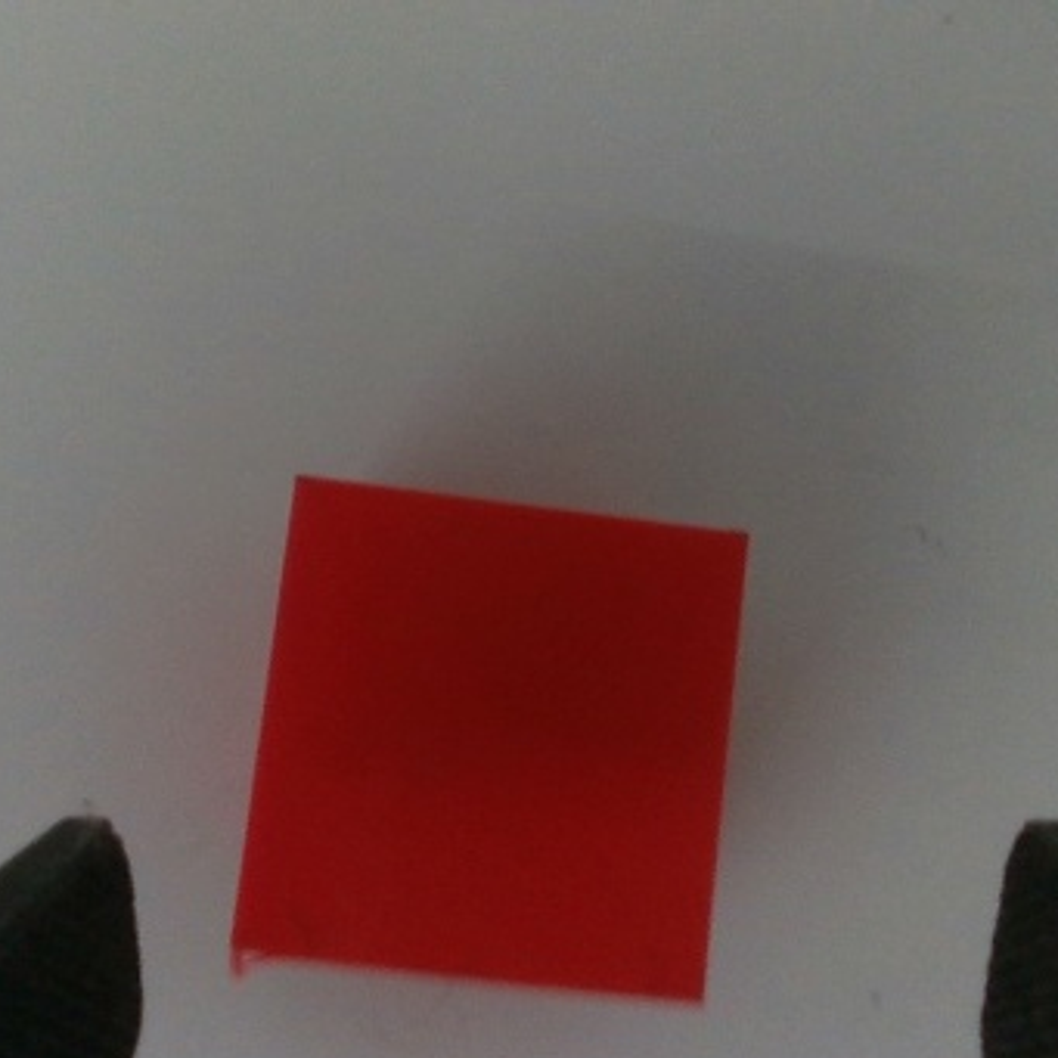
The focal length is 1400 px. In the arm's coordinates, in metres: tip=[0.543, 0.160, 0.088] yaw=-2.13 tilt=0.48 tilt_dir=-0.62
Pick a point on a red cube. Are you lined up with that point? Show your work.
Red cube: pixel (488, 792)
Going straight down, the gripper lands at: (535, 885)
Offset right in the image ≈ -0.005 m
Offset up in the image ≈ 0.010 m
Image right, in the arm's axes = (cos(yaw), sin(yaw)) = (cos(-2.13), sin(-2.13)) = (-0.531, -0.848)
Image up, in the arm's axes = (-sin(yaw), cos(yaw)) = (0.848, -0.531)
Move = offset right · image right + offset up · image up = -0.005 · (-0.531, -0.848) + 0.010 · (0.848, -0.531) = (0.011, -0.001) m
Target = tip + move = (0.543, 0.160) + (0.011, -0.001) = (0.554, 0.159) m
Distance to move = √(0.011² + (-0.001)²) = 0.011 m
Lined up (within 0.02 m)? 0.011 < 0.02, so yes
